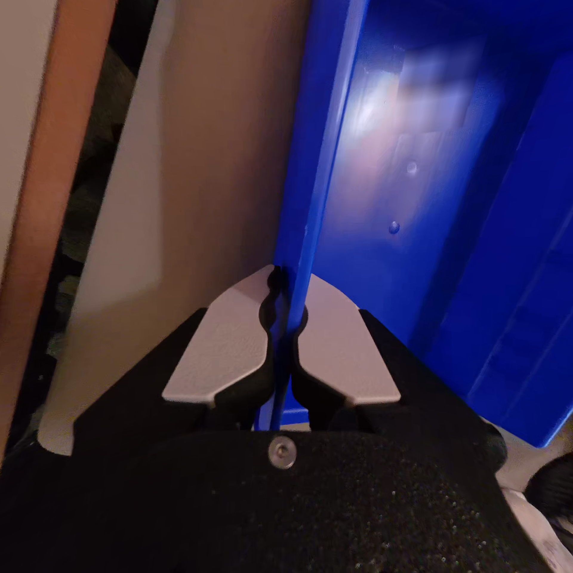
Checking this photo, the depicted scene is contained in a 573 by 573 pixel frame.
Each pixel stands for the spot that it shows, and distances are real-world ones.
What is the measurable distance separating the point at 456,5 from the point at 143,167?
21.3 cm

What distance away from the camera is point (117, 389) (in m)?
0.06

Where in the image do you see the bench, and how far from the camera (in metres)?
(201,155), 0.149 metres

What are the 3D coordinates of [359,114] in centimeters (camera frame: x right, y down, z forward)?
(4.8, -11.2, 15.7)

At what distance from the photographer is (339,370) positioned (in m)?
0.07

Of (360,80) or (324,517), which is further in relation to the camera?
(360,80)

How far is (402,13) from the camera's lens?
0.469 feet

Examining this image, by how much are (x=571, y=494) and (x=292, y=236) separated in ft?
2.75

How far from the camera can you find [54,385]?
0.18m

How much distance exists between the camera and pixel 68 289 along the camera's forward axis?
6.30 inches

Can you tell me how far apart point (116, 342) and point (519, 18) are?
339 mm

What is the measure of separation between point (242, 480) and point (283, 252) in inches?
3.83

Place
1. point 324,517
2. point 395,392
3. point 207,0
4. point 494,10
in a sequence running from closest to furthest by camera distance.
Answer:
1. point 324,517
2. point 395,392
3. point 207,0
4. point 494,10

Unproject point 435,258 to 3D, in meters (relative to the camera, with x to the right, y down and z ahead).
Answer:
(0.132, -0.025, 0.213)

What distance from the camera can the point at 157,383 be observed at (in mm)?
66

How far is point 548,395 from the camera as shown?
0.569ft

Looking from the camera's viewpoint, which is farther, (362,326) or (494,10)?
(494,10)

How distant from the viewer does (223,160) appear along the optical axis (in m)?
0.15
